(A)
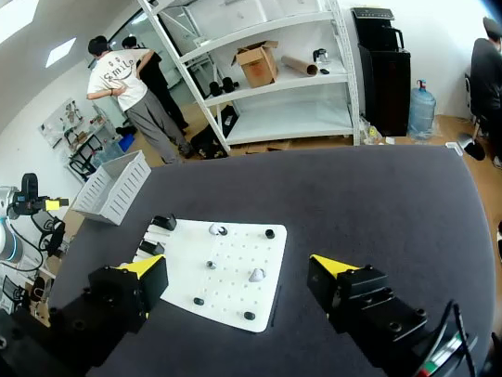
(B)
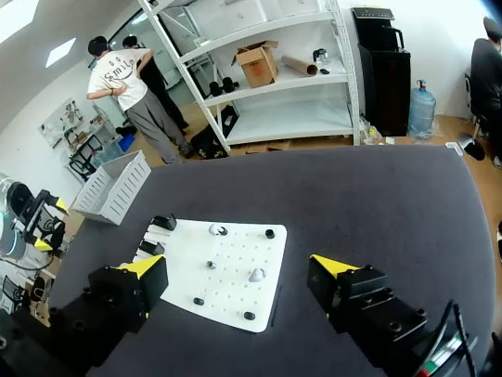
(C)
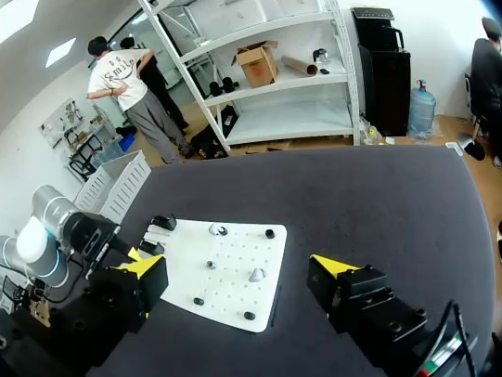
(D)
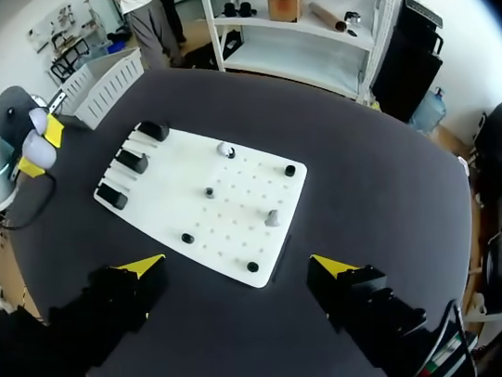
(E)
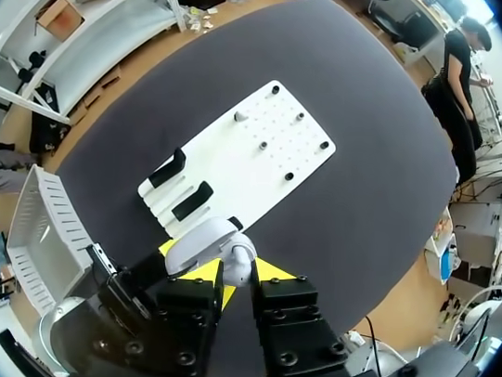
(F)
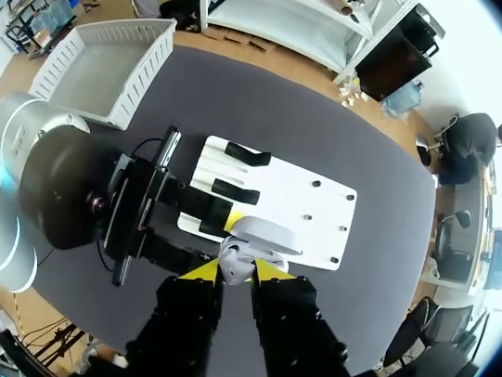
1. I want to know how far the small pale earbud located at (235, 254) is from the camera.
0.110 metres
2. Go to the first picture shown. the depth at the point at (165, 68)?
3.456 metres
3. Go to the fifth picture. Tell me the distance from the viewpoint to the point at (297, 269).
0.297 metres
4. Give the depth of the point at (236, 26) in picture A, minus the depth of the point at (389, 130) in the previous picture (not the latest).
0.830 metres
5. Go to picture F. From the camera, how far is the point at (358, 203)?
0.354 metres
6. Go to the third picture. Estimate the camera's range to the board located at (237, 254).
0.284 metres
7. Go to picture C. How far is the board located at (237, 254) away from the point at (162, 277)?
0.202 metres
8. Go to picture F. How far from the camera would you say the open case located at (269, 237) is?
0.113 metres
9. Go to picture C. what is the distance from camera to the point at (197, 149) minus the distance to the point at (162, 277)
1.735 metres
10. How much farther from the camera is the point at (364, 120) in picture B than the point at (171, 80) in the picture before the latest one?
0.974 metres
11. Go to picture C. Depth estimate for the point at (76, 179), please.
2.702 metres
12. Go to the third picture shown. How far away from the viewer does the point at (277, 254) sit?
0.264 metres
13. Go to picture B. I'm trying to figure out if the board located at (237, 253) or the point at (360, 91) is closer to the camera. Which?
the board located at (237, 253)
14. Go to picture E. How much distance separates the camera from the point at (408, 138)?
0.323 metres
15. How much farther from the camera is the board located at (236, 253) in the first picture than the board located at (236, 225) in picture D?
0.067 metres
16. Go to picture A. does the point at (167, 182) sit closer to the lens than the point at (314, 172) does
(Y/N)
N
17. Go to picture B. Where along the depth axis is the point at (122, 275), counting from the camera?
0.064 metres
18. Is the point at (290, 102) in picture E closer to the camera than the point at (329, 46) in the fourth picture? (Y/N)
Y
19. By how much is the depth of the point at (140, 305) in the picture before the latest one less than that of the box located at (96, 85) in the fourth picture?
0.163 metres
